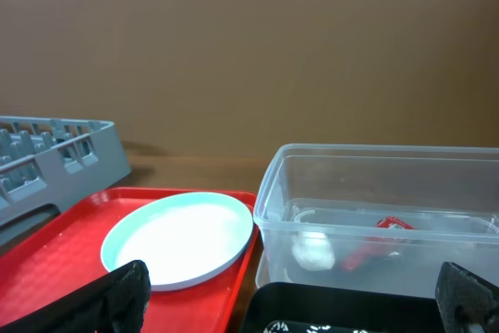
Input: In order to align with the plate at pixel (186, 234), should the arm translate left or right?
1) right 2) left
Output: 2
Input: By how much should the gripper move forward to bring its tips level with the plate at pixel (186, 234)?
1) 0.17 metres 2) 0.12 metres 3) 0.37 metres 4) 0.25 metres
Output: 4
